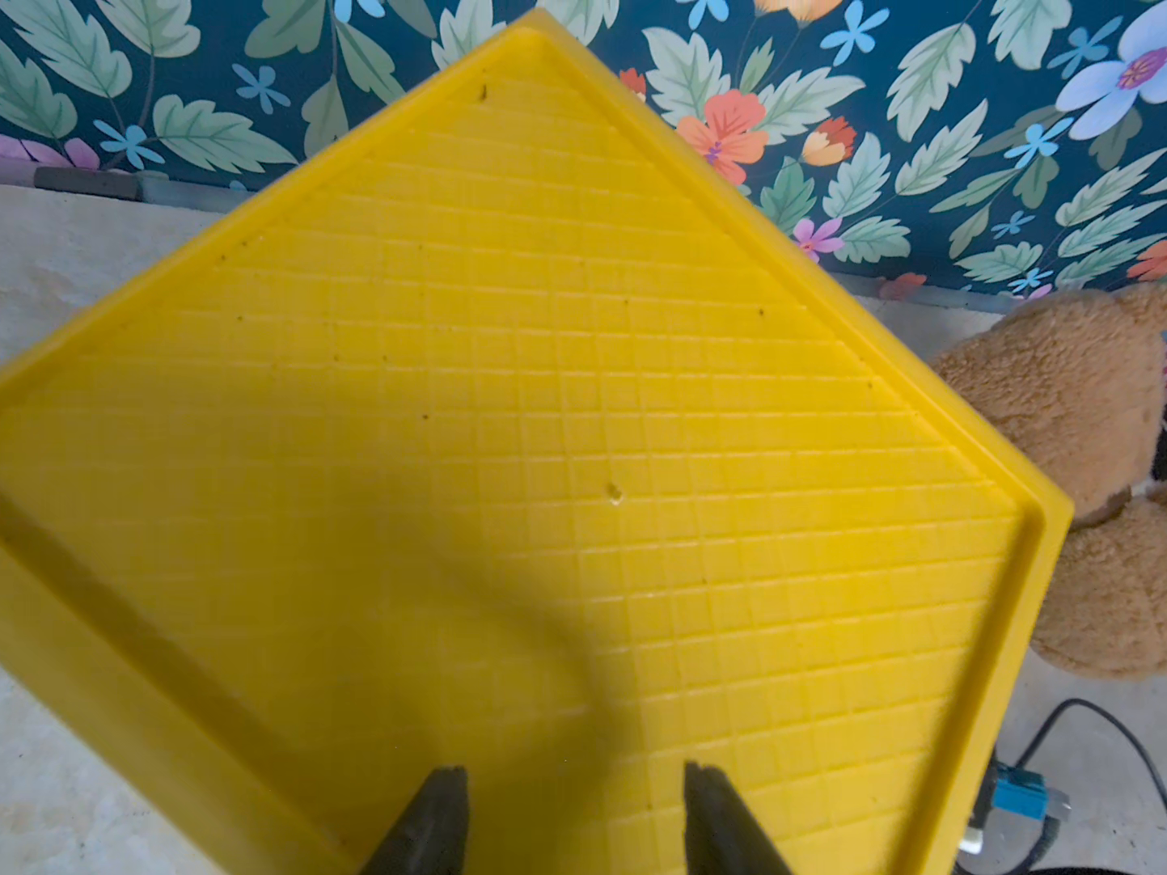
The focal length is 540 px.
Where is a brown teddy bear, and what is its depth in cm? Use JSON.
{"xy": [1059, 375], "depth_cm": 32.0}
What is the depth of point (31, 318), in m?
0.305
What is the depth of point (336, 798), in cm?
9.3
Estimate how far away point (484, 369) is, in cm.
12.7
